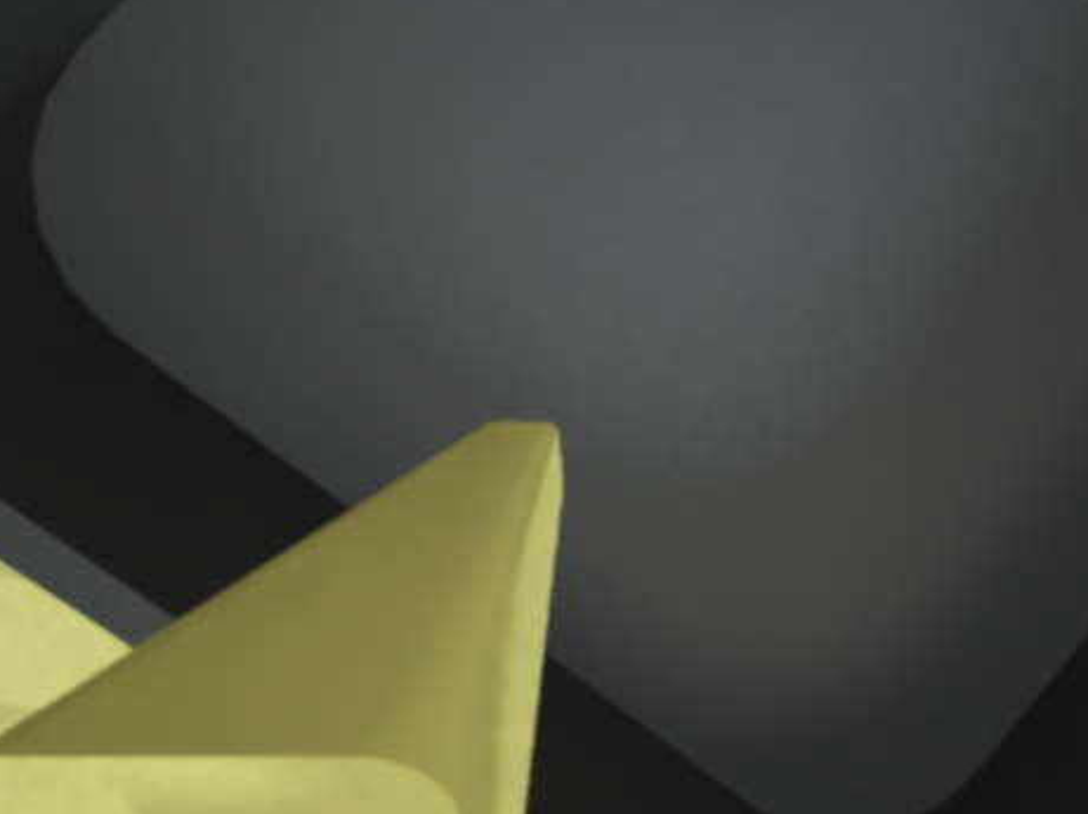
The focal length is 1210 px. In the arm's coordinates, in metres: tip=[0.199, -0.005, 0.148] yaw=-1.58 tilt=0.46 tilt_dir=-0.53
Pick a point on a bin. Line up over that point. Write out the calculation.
Bin: pixel (742, 194)
Going straight down, the gripper lands at: (674, 268)
Gap right in the image ~ 0.013 m
Gap up in the image ~ 0.014 m
Image right, in the arm's axes = (cos(yaw), sin(yaw)) = (cos(-1.58), sin(-1.58)) = (-0.009, -1.000)
Image up, in the arm's axes = (-sin(yaw), cos(yaw)) = (1.000, -0.009)
Move = gap right * image right + gap up * image up = 0.013 * (-0.009, -1.000) + 0.014 * (1.000, -0.009) = (0.014, -0.013) m
Target = tip + move = (0.199, -0.005) + (0.014, -0.013) = (0.213, -0.018) m
Distance to move = sqrt(0.014**2 + (-0.013)**2) = 0.019 m
Already lined up (within 0.02 m)? 0.019 < 0.02, so yes
